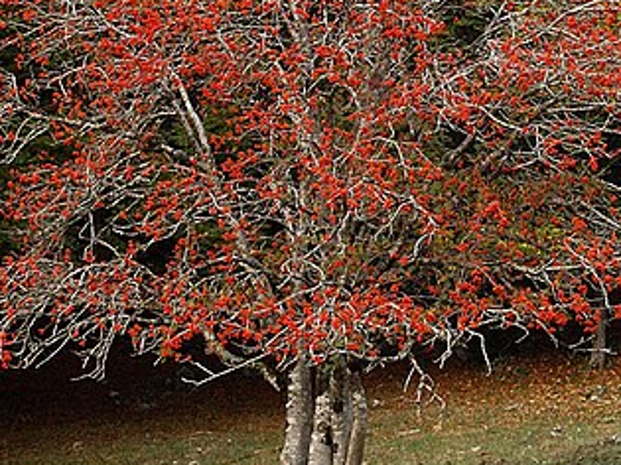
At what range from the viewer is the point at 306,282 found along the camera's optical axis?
1628 cm

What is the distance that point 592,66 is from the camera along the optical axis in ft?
51.2

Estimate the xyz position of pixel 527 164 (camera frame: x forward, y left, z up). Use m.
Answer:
(16.94, -2.74, 0.85)

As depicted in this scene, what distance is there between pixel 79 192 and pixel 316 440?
430cm

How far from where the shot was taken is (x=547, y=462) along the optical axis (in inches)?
875

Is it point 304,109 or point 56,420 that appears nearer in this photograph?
point 304,109

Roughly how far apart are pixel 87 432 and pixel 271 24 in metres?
16.1

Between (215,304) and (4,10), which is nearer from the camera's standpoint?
(215,304)

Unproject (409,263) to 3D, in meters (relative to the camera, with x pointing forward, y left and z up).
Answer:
(16.07, -1.17, -0.36)

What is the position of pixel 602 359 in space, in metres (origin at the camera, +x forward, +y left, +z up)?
(32.07, -6.96, -3.06)

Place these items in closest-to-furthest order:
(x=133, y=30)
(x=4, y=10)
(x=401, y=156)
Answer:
(x=401, y=156) < (x=133, y=30) < (x=4, y=10)

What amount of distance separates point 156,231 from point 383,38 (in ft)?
11.9

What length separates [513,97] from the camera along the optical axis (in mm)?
15703

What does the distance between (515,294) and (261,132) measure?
4.33m

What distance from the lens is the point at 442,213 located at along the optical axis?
1538cm

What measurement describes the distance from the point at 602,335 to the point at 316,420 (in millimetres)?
15402

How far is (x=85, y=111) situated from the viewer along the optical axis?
19.0 metres

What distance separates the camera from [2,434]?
102ft

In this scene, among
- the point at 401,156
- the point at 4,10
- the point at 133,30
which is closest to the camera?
the point at 401,156

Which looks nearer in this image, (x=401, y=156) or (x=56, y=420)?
(x=401, y=156)

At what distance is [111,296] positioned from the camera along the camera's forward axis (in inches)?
645

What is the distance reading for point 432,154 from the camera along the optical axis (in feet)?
58.3

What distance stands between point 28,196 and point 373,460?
9793 millimetres
